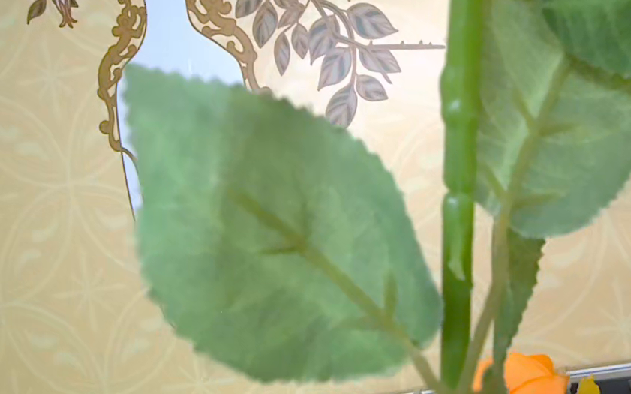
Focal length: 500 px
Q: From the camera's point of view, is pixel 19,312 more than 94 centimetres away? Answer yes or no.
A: No
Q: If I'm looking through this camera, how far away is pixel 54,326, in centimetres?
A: It's 54.7 centimetres away.
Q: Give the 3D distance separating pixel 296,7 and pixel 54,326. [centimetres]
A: roughly 35.7 centimetres
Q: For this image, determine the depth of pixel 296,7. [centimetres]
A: Somewhere near 43.8 centimetres.
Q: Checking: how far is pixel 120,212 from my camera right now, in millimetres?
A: Roughly 513 millimetres.
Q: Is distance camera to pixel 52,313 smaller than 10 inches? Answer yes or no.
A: No
